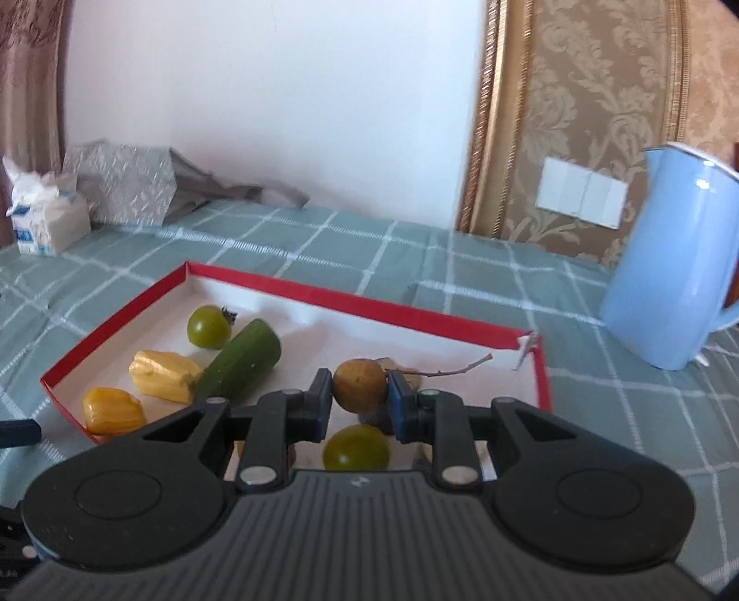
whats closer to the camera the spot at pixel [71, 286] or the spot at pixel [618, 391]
the spot at pixel [618, 391]
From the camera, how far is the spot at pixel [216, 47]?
roughly 580 millimetres
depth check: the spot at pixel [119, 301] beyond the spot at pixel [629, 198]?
no
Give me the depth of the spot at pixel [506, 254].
roughly 466 millimetres
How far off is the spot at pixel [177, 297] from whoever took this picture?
roughly 294 millimetres
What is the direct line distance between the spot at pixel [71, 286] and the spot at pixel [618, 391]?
roughly 593 millimetres
